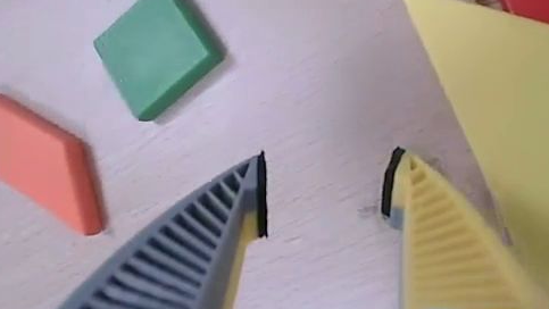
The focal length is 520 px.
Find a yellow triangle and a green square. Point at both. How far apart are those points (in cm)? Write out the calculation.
Yellow triangle: pixel (541, 124), depth ~ 13.7 cm
Green square: pixel (157, 48), depth ~ 17.6 cm
Gap in the image plane ~ 11.4 cm
Depth gap = 17.6 - 13.7 = 3.9 cm
Distance = sqrt(gap in the image plane**2 + depth gap**2) = sqrt(11.4**2 + 3.9**2) = 12.0 cm
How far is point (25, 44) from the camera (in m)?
0.208
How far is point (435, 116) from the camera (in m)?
0.151
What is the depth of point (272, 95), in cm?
16.8
